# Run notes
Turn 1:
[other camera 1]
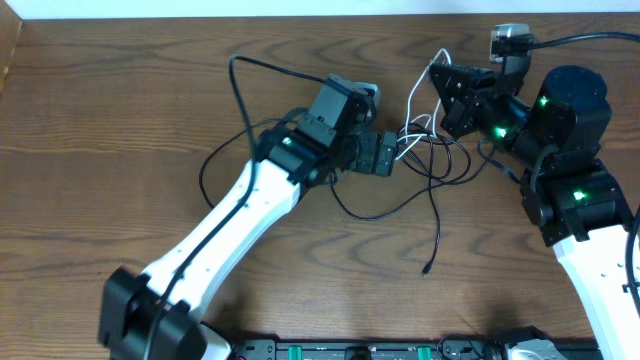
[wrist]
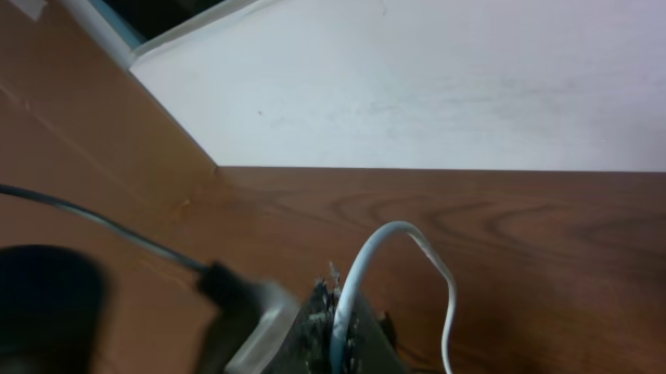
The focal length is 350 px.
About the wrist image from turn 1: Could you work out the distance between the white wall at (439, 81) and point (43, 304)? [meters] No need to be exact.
0.48
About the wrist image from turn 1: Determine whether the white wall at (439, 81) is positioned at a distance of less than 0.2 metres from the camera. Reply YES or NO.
NO.
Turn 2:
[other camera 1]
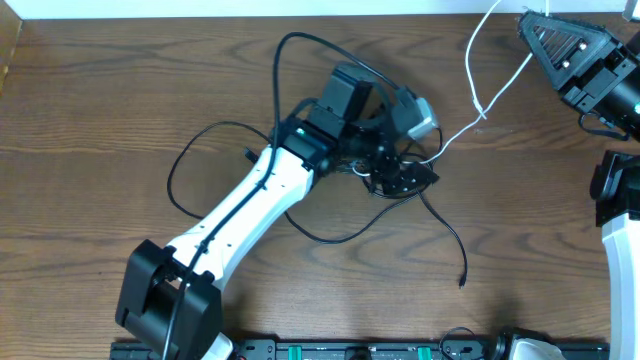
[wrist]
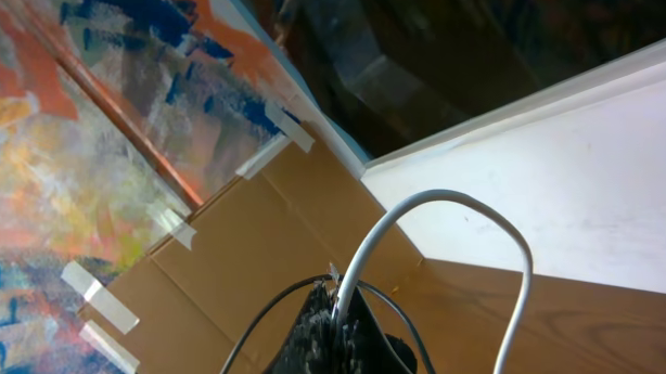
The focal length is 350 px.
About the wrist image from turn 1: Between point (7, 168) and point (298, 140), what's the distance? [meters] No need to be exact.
0.60
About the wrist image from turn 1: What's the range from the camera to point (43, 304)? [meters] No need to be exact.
0.13
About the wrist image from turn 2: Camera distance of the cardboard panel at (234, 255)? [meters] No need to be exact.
1.01
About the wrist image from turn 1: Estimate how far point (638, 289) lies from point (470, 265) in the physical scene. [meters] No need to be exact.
0.17
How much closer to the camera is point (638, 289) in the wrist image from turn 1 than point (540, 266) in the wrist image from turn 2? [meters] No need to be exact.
0.38
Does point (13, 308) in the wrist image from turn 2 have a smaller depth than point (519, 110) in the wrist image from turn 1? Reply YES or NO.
NO.
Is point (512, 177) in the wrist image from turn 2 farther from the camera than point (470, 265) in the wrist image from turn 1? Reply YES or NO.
YES.
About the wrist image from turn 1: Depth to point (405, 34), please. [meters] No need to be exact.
0.46
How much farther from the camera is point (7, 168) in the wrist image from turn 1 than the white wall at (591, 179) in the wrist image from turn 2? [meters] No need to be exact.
0.18
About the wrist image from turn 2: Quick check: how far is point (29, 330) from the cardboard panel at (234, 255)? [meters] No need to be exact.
0.51
